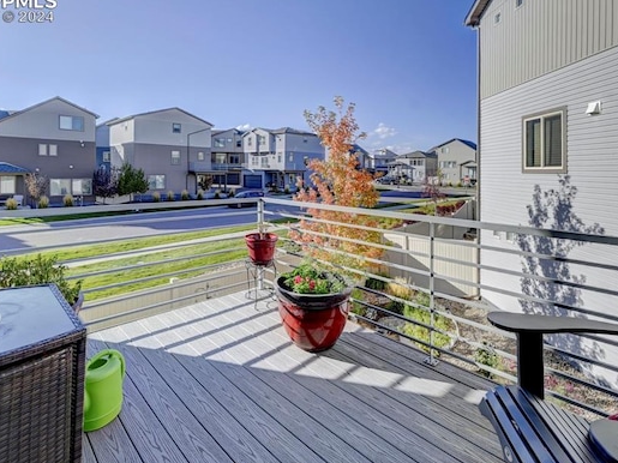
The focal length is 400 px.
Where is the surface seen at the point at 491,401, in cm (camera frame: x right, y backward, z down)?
(66, -148, 61)

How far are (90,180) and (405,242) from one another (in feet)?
56.7

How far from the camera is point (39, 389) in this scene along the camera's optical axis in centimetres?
112

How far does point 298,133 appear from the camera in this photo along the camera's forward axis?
31.6 m

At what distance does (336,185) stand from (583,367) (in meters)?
5.06

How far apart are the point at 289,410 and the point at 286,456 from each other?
35 centimetres

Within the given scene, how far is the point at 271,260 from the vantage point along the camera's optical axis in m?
3.70

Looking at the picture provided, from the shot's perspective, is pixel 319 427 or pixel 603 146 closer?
pixel 319 427

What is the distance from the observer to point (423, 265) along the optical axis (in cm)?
972

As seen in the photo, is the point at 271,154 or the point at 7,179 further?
the point at 271,154

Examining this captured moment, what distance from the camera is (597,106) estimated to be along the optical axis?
18.6 ft

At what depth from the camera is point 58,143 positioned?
19166mm

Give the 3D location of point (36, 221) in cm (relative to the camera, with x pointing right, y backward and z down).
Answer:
(-1079, -1546, -41)

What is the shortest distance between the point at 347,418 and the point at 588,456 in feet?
3.78

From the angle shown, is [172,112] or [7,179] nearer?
[7,179]

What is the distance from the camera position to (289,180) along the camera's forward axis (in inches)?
1275

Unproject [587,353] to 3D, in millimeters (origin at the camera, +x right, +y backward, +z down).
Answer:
(4069, -6081, 1784)

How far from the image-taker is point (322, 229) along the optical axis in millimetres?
8092

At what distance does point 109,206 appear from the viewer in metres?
2.96

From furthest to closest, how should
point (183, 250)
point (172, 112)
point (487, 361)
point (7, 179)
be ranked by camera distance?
1. point (172, 112)
2. point (7, 179)
3. point (183, 250)
4. point (487, 361)

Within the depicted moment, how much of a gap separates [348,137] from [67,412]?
8092 mm

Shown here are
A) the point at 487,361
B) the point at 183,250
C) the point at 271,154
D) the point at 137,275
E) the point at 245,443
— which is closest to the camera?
the point at 245,443

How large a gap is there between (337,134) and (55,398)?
26.2 ft
